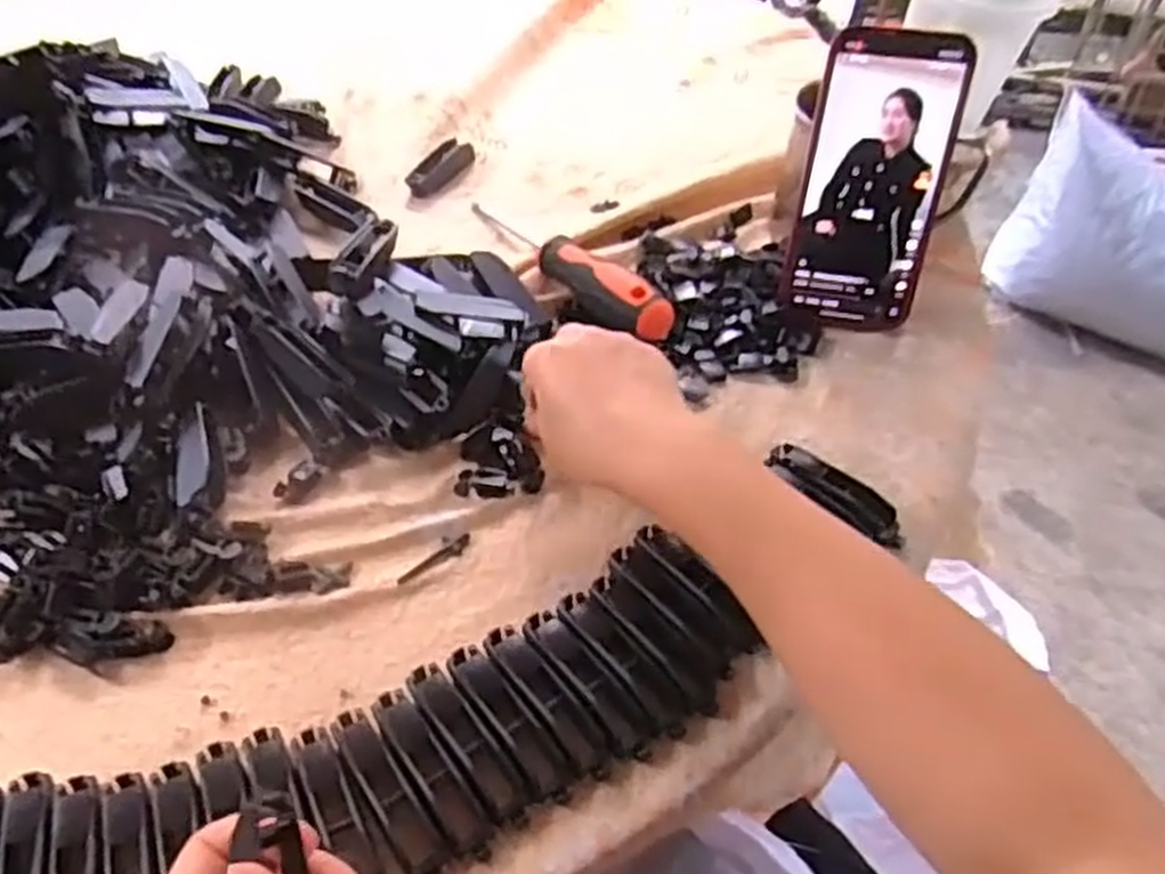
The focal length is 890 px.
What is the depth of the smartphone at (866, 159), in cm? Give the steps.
Edges: (909, 30), (834, 326)
True span across the line of sight ≈ 17.3 cm
Span in the image = √((909 - 834)² + (326 - 30)²) = 305 px
Depth = focal length · true span / span in the image = 890 · 17.3 / 305 = 50.5 cm
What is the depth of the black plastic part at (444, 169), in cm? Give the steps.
Edges: (411, 196), (471, 144)
True span across the line of sight ≈ 5.8 cm
Span in the image = √((471 - 411)² + (196 - 144)²) = 79 px
Depth = focal length · true span / span in the image = 890 · 5.8 / 79 = 65.3 cm
